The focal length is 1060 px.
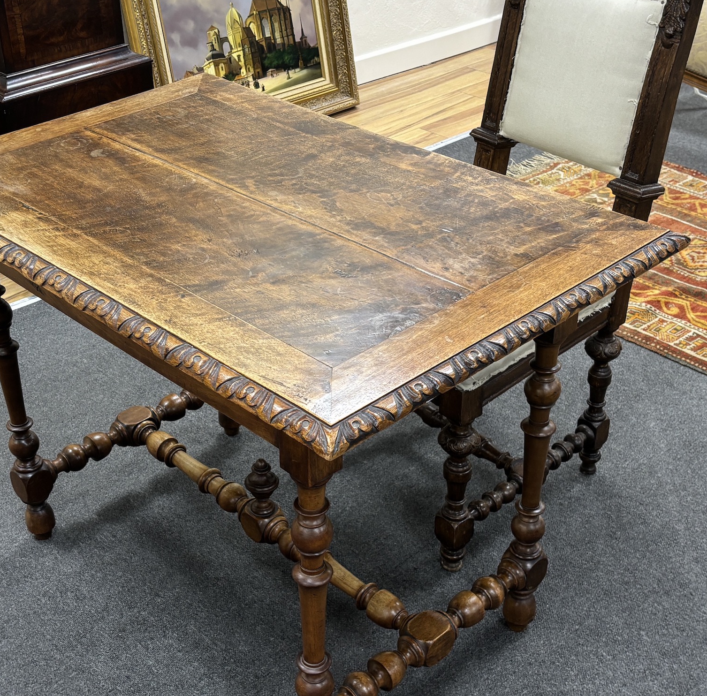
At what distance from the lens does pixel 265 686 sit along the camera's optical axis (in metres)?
2.04

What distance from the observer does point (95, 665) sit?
2.09 m

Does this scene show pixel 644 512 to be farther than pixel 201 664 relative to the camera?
Yes

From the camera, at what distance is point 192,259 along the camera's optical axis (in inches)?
68.6

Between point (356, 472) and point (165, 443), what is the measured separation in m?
0.50

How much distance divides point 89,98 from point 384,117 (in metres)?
1.52

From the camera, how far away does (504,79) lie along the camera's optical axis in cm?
248

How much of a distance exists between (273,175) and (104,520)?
96 centimetres

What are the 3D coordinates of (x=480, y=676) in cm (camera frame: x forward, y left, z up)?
(208, -25, -64)

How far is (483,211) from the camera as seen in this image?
190 centimetres

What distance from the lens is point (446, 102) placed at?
186 inches

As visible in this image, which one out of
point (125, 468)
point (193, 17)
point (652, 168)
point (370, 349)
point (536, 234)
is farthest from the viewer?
point (193, 17)

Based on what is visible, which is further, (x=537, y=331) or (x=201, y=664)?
(x=201, y=664)

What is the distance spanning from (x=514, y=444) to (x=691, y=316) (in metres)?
0.89

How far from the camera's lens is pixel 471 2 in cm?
524

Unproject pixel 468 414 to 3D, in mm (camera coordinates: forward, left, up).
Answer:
(2079, -226, -131)

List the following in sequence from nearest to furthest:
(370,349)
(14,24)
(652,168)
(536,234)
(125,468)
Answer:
(370,349) < (536,234) < (652,168) < (125,468) < (14,24)

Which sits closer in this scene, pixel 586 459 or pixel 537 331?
pixel 537 331

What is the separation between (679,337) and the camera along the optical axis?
10.3ft

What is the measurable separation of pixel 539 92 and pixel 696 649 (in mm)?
1239

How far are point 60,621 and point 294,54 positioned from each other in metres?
2.93

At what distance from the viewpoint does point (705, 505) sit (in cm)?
251

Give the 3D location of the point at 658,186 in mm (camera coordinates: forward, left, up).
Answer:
(2232, -636, 337)
